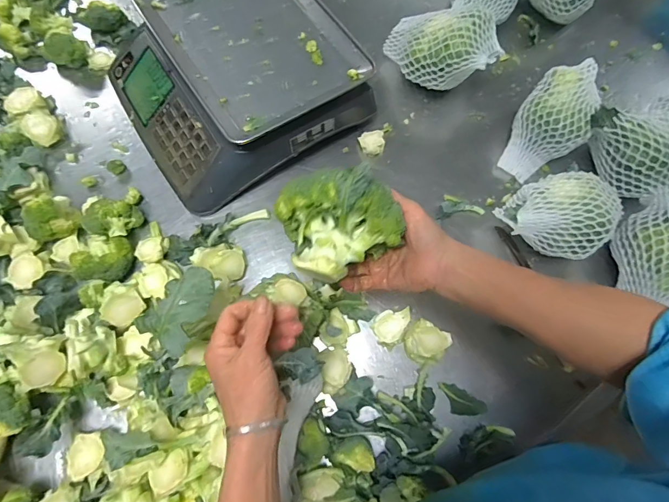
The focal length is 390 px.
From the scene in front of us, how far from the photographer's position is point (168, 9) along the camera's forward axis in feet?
1.898

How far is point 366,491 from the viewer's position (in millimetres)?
464

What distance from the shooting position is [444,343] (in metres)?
0.515

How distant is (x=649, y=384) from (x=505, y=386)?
26.2 centimetres

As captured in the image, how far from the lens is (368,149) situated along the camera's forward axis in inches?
24.14

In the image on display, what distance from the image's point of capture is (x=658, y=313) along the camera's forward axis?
1.045 feet

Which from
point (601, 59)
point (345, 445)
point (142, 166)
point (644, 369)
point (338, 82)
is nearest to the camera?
point (644, 369)

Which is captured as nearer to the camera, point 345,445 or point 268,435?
point 268,435

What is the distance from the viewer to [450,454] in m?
0.502

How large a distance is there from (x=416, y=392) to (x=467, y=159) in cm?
37.1

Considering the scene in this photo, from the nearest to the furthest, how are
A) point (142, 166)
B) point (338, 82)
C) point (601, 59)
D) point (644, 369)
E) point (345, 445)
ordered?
point (644, 369), point (345, 445), point (338, 82), point (142, 166), point (601, 59)

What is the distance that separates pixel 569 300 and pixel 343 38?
46.0 centimetres

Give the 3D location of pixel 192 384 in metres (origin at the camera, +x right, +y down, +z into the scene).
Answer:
(-0.152, 0.141, 0.438)

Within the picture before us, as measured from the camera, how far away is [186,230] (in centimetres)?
58.9

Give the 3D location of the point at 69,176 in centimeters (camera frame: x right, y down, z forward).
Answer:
(-40.2, -11.6, 60.4)

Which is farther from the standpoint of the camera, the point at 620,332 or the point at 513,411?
the point at 513,411

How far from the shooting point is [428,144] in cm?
63.4

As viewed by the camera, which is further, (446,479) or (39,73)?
(39,73)

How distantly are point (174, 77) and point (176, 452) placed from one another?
487mm

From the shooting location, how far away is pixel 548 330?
349 millimetres

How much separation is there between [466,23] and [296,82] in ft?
0.893

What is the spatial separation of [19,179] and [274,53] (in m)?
0.405

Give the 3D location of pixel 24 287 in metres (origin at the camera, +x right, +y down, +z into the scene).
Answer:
(-0.408, 0.045, 0.535)
